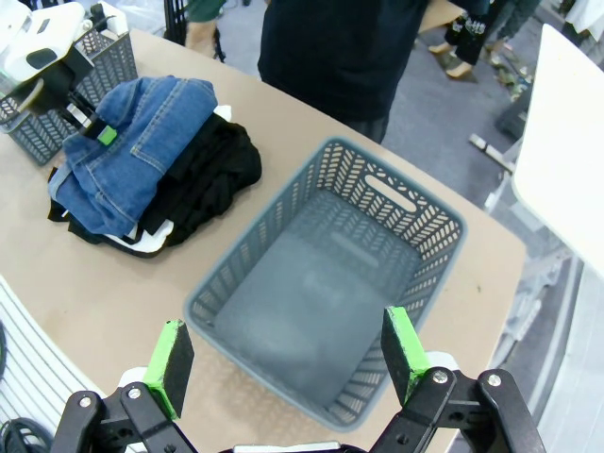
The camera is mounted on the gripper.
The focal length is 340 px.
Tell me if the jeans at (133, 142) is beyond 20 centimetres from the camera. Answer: yes
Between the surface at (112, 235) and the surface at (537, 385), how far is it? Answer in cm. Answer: 183.9 centimetres
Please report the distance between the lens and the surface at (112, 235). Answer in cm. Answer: 40.8 centimetres
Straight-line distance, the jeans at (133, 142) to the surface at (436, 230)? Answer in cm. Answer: 42.4 centimetres
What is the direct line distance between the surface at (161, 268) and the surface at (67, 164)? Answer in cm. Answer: 21.5 centimetres
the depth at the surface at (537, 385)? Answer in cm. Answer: 130.5 centimetres
